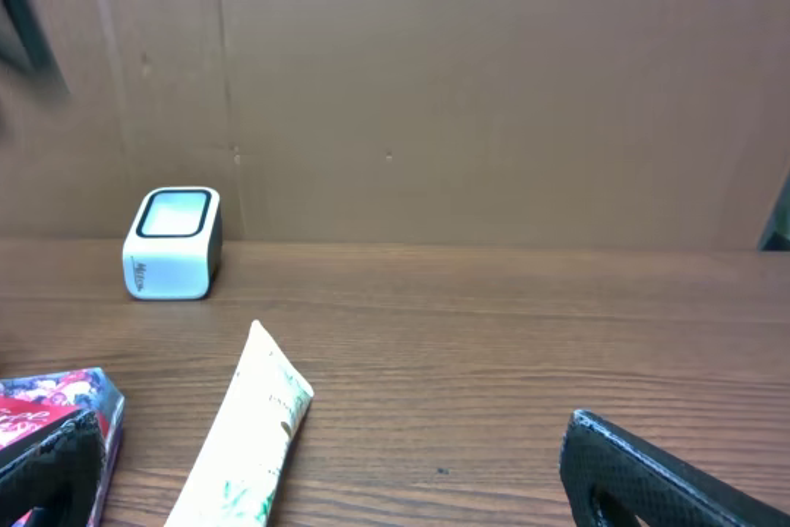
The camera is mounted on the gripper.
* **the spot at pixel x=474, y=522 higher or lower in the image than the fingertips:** lower
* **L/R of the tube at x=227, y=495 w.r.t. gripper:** left
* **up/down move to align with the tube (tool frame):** 13.8 cm down
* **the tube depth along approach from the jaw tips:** 9.8 cm
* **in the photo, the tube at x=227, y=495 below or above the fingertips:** below
